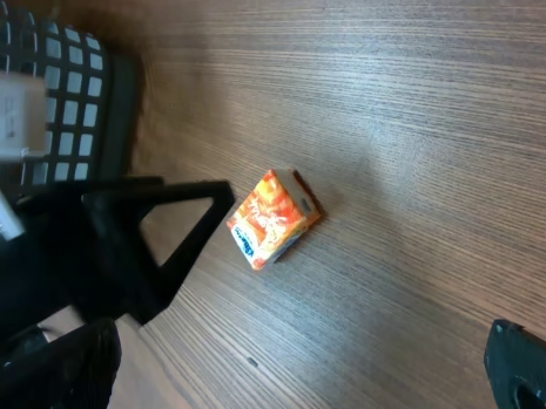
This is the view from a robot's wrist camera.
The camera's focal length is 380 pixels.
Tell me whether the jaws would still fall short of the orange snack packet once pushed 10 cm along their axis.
Yes
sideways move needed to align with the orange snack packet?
2.2 cm left
